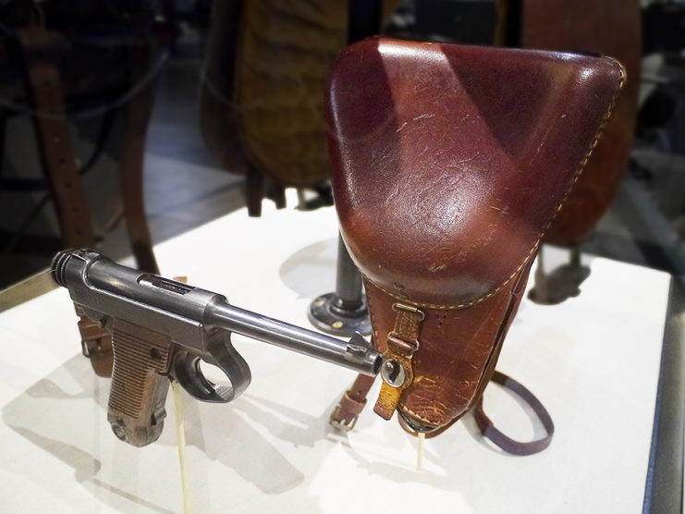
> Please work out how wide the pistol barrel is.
1.5 cm or so.
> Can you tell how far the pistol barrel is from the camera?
56.0 cm.
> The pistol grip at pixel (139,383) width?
It measures about 3.7 cm.
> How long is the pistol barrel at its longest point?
I make the pistol barrel about 11.0 cm.
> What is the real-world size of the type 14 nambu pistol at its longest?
Somewhere around 21.4 cm.
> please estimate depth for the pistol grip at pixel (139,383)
Somewhere near 60.9 cm.
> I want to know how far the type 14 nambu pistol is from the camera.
58.2 cm, roughly.
